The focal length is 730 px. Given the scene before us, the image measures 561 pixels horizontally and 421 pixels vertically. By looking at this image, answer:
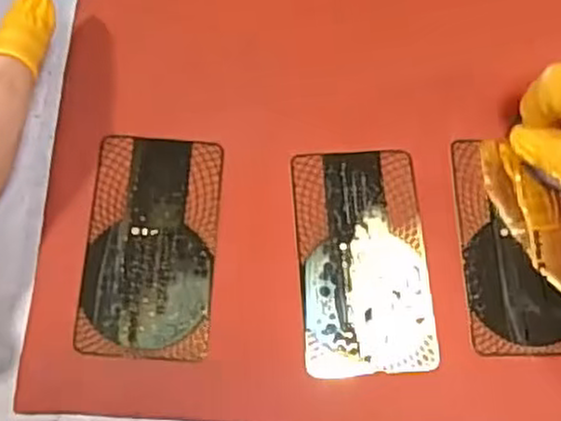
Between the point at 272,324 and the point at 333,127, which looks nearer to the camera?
the point at 272,324

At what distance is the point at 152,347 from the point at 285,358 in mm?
49

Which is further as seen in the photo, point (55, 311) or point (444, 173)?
point (444, 173)

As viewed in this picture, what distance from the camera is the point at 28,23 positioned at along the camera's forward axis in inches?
10.39

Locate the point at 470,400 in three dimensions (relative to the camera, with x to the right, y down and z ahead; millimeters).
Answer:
(69, 69, 270)

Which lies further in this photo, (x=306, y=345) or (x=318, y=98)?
(x=318, y=98)

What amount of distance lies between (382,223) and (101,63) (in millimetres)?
132

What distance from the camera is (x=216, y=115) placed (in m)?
0.296

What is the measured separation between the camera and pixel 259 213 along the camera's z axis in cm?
28.3

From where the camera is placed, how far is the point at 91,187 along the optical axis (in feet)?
0.921

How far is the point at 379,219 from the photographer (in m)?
0.286

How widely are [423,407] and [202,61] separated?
16.3 centimetres

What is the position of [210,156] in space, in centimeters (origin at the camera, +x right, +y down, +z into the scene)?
(-2.8, -2.2, 28.9)

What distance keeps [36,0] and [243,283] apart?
0.133m

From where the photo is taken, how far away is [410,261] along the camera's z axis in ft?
0.927

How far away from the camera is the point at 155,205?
0.280m

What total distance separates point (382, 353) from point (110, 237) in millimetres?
111

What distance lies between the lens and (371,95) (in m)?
0.306

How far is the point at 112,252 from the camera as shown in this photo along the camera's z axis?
273 millimetres

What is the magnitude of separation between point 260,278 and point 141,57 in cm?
10.6

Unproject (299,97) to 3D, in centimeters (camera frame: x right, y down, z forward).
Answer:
(0.8, -4.7, 30.3)
